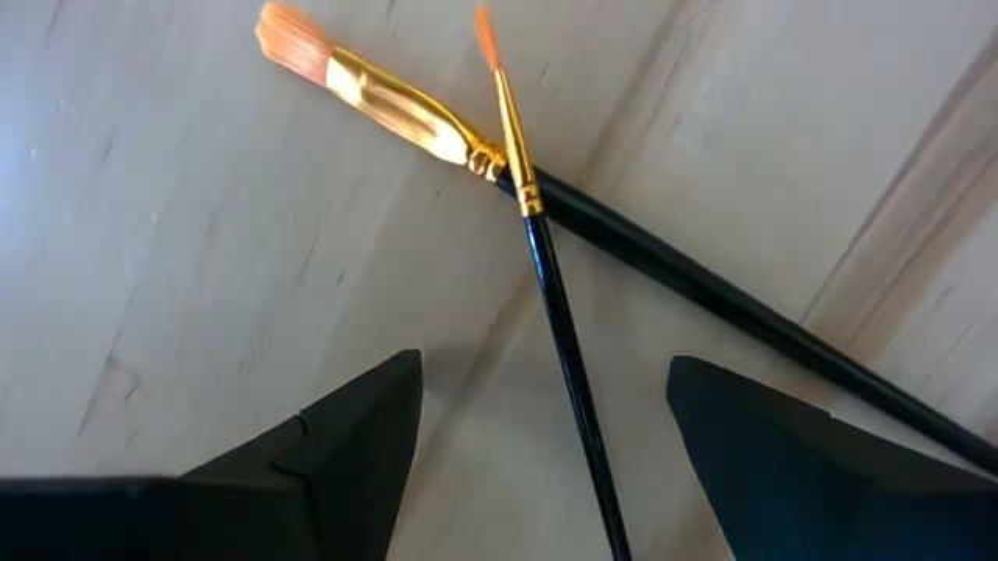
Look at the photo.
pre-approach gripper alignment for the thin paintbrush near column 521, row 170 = 0.7 centimeters to the left and 4.3 centimeters up
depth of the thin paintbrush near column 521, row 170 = 9.3 centimeters
